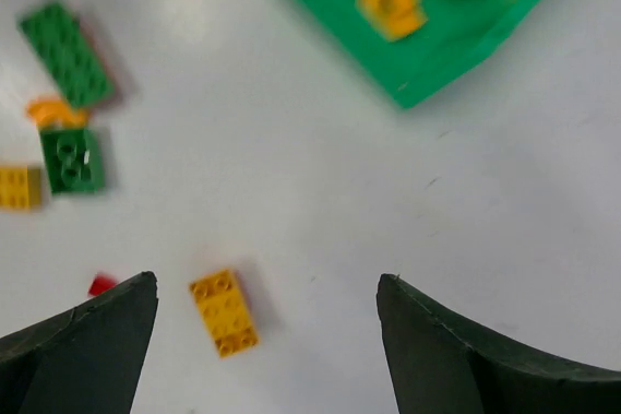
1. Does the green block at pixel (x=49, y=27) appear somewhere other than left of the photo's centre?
No
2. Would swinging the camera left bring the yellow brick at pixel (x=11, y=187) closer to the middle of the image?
Yes
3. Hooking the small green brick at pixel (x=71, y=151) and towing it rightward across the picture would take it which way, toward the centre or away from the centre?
Toward the centre
